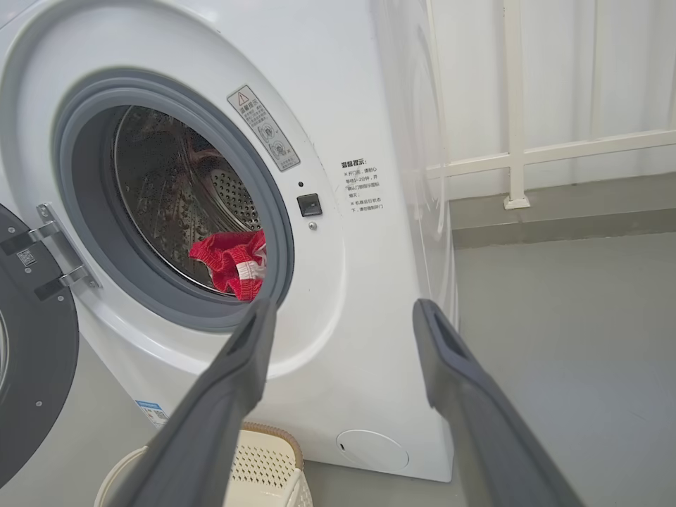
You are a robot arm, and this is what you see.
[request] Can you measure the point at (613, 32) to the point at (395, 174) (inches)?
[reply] Approximately 35.8 inches.
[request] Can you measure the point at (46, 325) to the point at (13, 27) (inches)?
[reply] Approximately 13.7 inches.
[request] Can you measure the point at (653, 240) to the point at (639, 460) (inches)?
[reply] Approximately 25.6 inches.
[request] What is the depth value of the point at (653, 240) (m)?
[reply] I'd estimate 0.861 metres.
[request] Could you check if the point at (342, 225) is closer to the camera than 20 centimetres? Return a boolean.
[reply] False
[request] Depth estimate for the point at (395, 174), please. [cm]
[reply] That's 27.3 centimetres.
